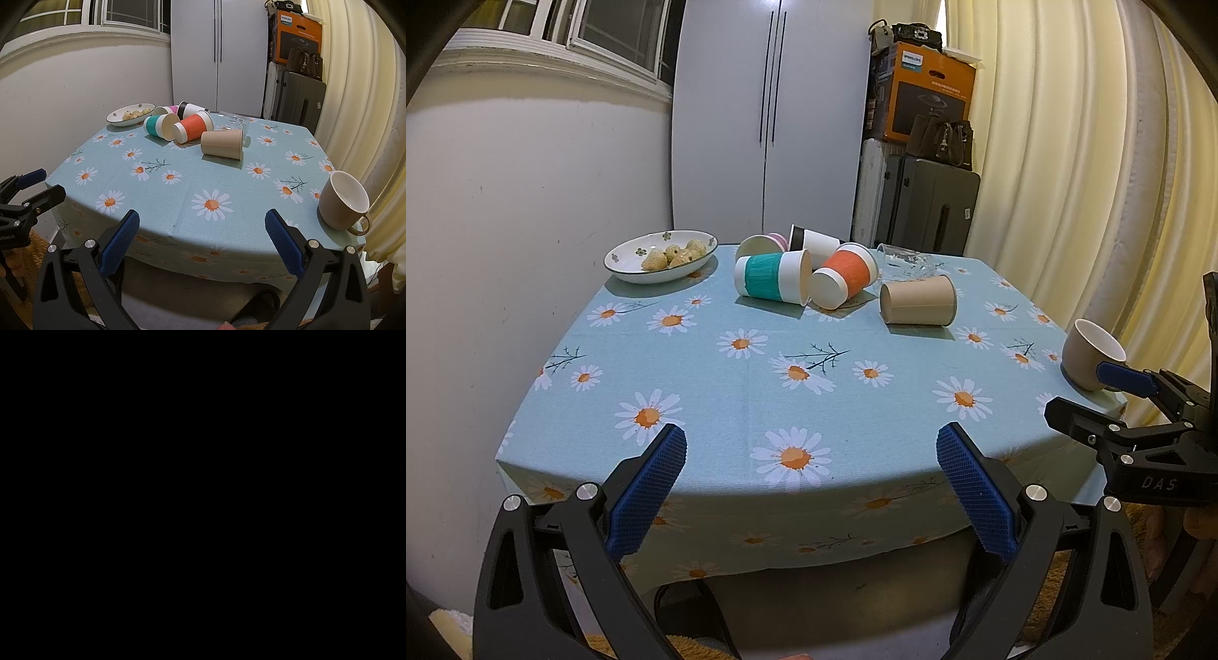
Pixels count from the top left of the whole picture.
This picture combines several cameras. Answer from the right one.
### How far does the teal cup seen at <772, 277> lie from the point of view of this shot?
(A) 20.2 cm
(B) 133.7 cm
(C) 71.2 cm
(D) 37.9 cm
D

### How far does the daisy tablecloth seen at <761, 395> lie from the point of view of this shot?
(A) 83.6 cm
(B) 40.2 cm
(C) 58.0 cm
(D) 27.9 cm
D

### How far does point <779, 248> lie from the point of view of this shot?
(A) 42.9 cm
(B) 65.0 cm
A

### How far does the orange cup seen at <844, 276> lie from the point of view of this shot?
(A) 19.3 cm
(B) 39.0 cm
B

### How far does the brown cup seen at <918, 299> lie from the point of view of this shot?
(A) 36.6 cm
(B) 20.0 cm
A

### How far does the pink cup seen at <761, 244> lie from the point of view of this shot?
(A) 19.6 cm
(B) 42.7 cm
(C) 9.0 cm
B

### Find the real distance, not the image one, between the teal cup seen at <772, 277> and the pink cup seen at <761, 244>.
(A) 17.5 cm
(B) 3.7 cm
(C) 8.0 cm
C

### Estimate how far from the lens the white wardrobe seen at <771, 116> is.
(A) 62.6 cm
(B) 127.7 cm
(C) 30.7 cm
B

